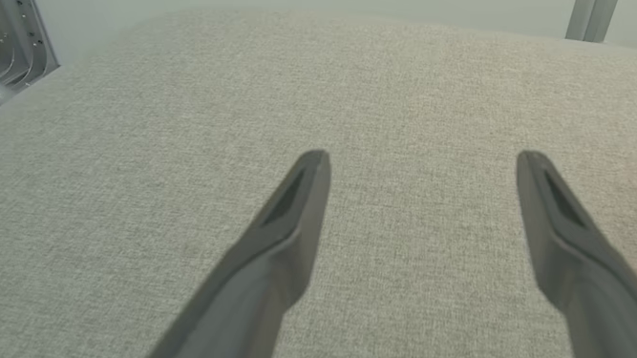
For my depth test, please say which of the point at (209, 156) and the point at (415, 260) is the farther object.
Answer: The point at (209, 156).
How far from the camera would you say the point at (57, 136) is?
Answer: About 31.9 centimeters.
Who's farther from the camera here, the point at (491, 268) or the point at (336, 56)?
Answer: The point at (336, 56).
Estimate how far from the lens the point at (500, 320) is.
Answer: About 19.6 centimeters.
